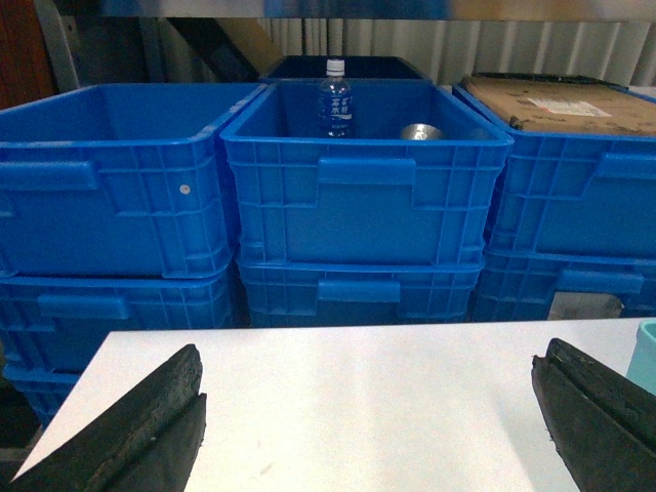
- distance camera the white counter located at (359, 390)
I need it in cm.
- 41.3 centimetres
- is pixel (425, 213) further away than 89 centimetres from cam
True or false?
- false
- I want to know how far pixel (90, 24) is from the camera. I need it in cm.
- 84.0 centimetres
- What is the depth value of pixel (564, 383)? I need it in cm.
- 9.2 centimetres
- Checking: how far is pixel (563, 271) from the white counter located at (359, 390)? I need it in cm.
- 32.5 centimetres
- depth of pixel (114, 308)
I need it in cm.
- 47.9 centimetres
